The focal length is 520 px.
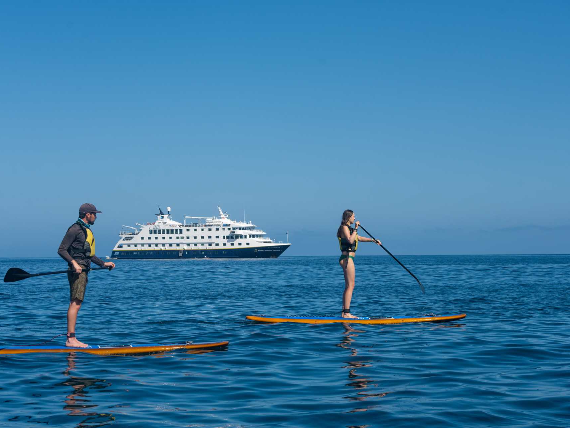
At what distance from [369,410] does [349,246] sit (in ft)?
19.7

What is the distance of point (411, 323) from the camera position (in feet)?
34.7

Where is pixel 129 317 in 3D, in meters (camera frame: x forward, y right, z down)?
(12.31, -3.73, 2.48)

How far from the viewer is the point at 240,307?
14.4 meters

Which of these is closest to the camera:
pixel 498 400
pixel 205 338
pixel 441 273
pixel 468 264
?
pixel 498 400

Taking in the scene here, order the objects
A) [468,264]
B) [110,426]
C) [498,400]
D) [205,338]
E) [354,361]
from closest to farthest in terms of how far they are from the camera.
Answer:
[110,426], [498,400], [354,361], [205,338], [468,264]

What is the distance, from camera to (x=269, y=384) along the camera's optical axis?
596cm

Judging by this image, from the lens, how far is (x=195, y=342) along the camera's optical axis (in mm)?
8650

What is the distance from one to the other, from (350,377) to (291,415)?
155 centimetres

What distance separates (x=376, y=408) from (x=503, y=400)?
133 cm

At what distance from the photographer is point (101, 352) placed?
7.44 m

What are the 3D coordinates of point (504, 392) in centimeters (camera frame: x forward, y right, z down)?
(554, 232, 188)

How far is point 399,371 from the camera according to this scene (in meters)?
6.47

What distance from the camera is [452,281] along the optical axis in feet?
88.8

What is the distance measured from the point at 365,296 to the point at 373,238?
6938 mm

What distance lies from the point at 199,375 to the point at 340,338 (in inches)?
127

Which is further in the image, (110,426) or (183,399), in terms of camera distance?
(183,399)

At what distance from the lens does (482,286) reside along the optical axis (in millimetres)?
23101

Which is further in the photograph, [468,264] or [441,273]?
[468,264]

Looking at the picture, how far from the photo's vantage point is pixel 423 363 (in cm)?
692

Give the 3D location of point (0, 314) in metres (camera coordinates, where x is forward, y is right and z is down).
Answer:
(12.93, -7.21, 2.54)

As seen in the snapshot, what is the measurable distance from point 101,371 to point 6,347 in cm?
203

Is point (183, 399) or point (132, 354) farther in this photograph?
point (132, 354)
